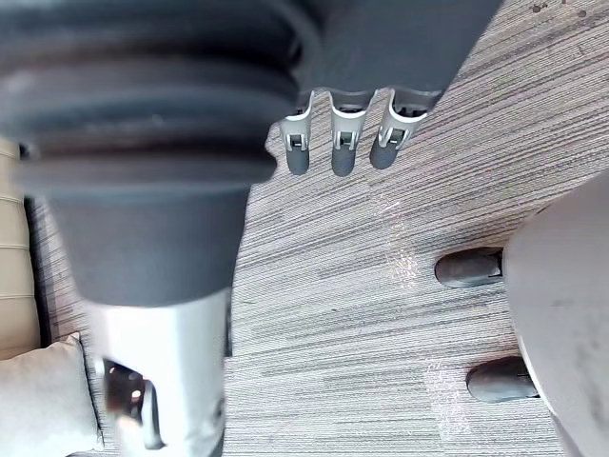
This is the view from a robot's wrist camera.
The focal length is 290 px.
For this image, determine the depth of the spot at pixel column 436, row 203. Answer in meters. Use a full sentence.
In camera coordinates, the spot at pixel column 436, row 203 has a depth of 0.545 m.

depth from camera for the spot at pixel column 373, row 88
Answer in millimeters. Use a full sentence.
In this image, the depth of the spot at pixel column 373, row 88 is roughly 74 mm.

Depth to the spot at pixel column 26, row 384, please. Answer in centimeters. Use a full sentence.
In this image, the depth of the spot at pixel column 26, row 384 is roughly 89.6 cm.

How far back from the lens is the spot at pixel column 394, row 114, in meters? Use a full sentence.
Looking through the camera, the spot at pixel column 394, row 114 is about 0.122 m away.

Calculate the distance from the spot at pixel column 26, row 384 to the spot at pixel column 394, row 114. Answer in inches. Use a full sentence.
Between the spot at pixel column 26, row 384 and the spot at pixel column 394, row 114, the distance is 51.2 in.

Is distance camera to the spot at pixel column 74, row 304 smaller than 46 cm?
no

